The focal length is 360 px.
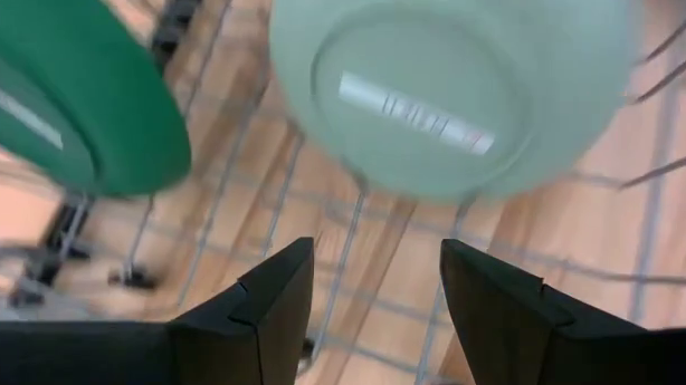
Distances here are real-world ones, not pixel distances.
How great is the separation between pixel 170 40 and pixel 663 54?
1.603ft

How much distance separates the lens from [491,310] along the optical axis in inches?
2.98

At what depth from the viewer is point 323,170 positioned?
0.348 metres

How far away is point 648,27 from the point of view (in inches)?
11.88

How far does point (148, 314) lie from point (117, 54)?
268mm

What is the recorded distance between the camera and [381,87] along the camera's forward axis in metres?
0.180

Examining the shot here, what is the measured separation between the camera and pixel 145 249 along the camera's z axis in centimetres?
37.8

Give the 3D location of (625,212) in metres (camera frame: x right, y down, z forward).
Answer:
(0.220, 0.016, 0.278)

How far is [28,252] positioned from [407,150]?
43.9 centimetres

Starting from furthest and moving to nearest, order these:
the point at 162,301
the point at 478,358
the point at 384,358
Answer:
the point at 162,301 > the point at 384,358 > the point at 478,358

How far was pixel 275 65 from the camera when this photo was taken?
0.672 feet

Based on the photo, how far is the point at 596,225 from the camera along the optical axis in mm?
281

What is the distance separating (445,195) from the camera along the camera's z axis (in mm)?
216

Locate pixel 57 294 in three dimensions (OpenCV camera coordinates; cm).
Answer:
(-30.4, 10.8, 38.2)

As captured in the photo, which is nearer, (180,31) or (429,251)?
(429,251)

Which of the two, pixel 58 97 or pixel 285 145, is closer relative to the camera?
pixel 58 97

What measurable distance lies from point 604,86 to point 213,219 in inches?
13.00

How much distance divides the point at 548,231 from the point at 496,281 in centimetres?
25.3

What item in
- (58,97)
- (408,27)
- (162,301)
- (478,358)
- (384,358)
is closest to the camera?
(478,358)

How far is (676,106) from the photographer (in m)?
0.285

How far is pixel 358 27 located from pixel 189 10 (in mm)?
360

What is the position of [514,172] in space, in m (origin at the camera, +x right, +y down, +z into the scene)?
(0.088, -0.010, 0.184)

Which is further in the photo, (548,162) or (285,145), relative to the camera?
(285,145)
